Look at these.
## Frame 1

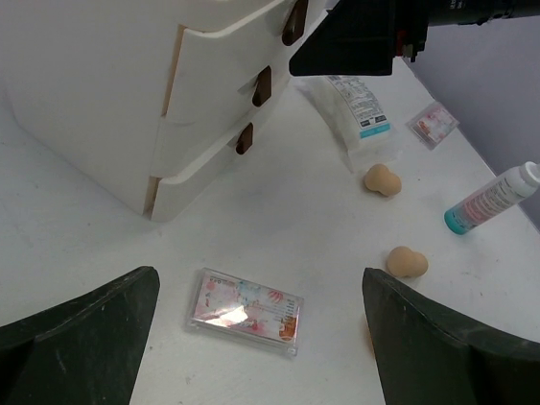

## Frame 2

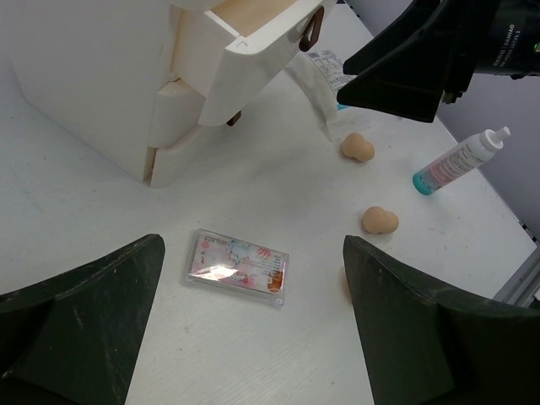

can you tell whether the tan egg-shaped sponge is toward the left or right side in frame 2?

right

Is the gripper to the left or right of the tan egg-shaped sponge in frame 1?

left

